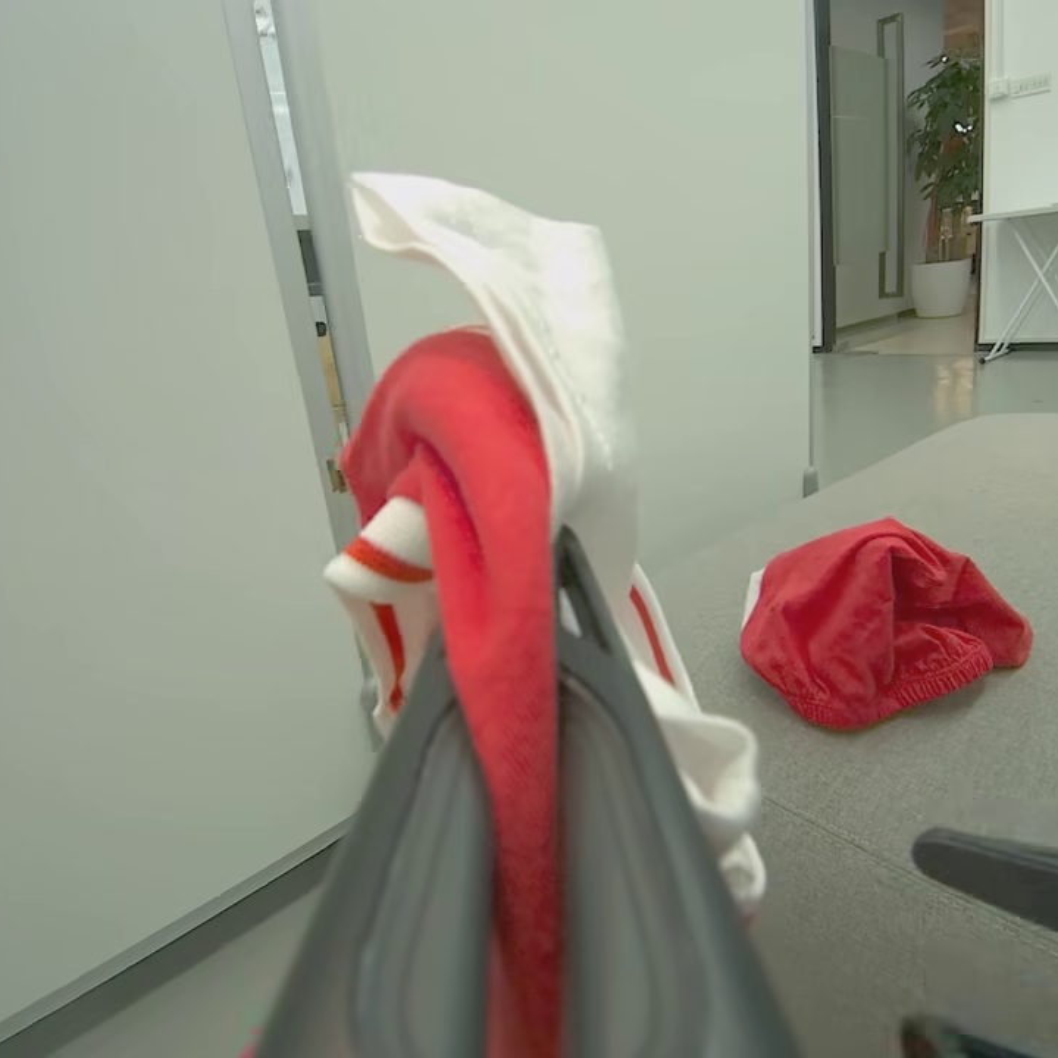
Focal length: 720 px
Is the red garment at x=885, y=626 less wide than 30 cm?
[A] Yes
[B] No

A

Move the red garment at x=885, y=626, not the camera: which way, horizontally, gets it centred in the image?
[A] right
[B] left

B

